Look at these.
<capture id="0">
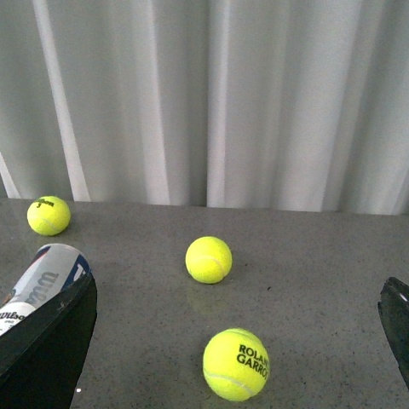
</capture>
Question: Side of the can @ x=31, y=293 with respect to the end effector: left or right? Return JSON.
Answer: {"answer": "left"}

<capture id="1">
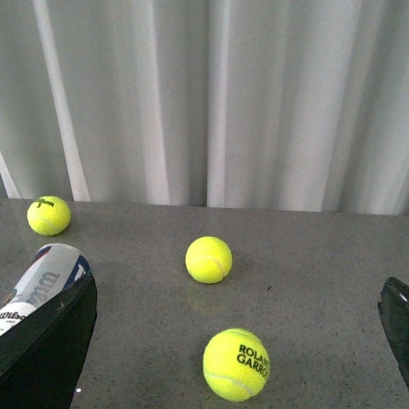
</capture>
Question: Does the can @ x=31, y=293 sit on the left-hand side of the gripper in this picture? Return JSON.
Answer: {"answer": true}

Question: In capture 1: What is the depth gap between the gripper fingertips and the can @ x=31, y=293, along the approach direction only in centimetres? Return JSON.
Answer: {"answer_cm": 17.1}

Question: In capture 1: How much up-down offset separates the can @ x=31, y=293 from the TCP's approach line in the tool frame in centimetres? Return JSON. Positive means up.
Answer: {"up_cm": -17.1}

